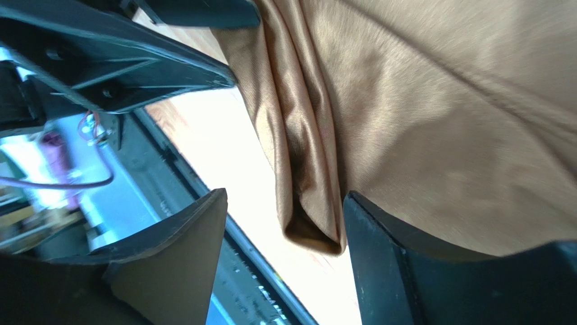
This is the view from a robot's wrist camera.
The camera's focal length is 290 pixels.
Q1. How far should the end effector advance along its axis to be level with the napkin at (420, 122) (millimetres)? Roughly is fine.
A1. 19 mm

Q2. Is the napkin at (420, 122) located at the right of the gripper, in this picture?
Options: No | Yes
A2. Yes

